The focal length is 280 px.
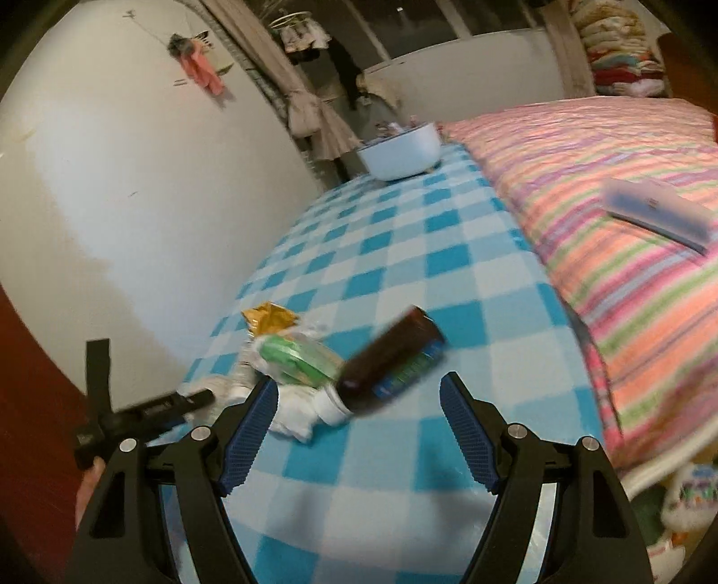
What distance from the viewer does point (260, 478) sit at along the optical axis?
203 mm

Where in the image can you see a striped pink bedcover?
(628, 251)

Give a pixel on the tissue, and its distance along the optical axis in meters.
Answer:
[296, 408], 0.204 meters

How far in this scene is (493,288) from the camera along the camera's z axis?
24.7 cm

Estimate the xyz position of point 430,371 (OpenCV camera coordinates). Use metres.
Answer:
(0.058, 0.053, 0.215)

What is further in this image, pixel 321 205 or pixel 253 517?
pixel 321 205

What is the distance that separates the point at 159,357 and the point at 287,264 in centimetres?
40.6

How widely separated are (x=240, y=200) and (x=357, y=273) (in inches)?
30.81

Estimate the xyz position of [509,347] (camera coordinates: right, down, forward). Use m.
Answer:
(0.118, 0.033, 0.192)

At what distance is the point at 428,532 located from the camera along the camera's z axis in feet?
0.394

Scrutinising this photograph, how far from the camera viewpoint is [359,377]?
0.202 metres

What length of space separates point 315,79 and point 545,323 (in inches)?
88.16

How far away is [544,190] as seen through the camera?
0.328 metres

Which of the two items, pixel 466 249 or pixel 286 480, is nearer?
pixel 286 480

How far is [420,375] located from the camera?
217 millimetres

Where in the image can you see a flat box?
(659, 211)

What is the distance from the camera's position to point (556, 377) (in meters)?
0.152

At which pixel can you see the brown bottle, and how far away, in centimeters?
[390, 359], 19.9 centimeters

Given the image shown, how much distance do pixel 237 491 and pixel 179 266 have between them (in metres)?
0.665

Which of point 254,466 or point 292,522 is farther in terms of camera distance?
point 254,466

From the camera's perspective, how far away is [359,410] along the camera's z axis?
21.3 centimetres
